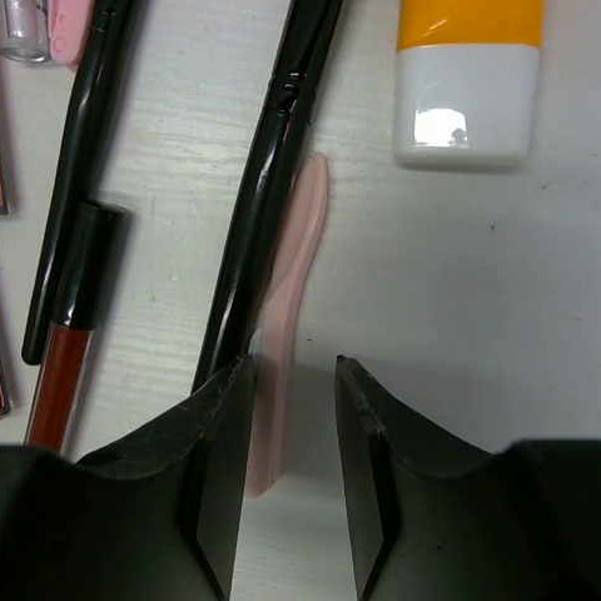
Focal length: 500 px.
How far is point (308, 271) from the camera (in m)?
0.146
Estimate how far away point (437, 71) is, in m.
0.121
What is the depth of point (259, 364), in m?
0.152
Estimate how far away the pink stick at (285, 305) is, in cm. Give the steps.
Real size ≈ 10.6 cm
Edges: (251, 496), (312, 159)
Size in the image = √((312 - 251)² + (496 - 159)²) = 342 px
Depth = focal length × real size / size in the image = 500 × 10.6 / 342 = 15.5 cm
